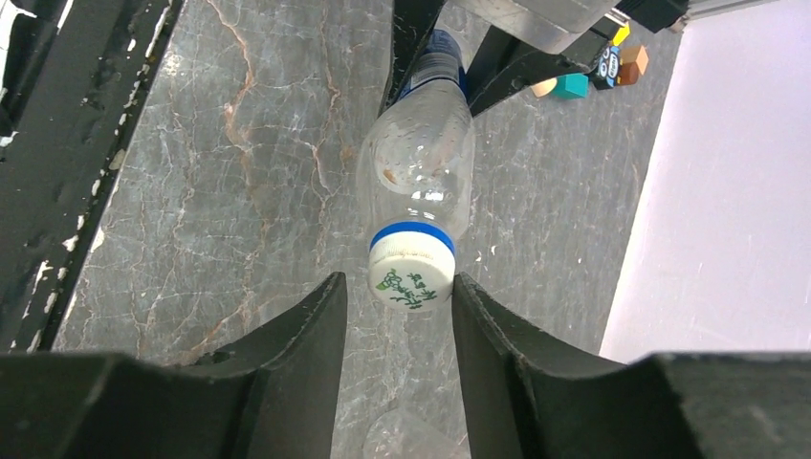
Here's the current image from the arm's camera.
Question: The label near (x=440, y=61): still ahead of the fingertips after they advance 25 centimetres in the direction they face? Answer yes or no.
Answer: no

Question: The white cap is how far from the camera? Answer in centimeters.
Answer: 13.6 centimetres

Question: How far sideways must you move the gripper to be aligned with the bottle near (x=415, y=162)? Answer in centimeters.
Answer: 0.6 centimetres to the right

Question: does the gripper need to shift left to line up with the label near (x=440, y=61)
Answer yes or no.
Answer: no

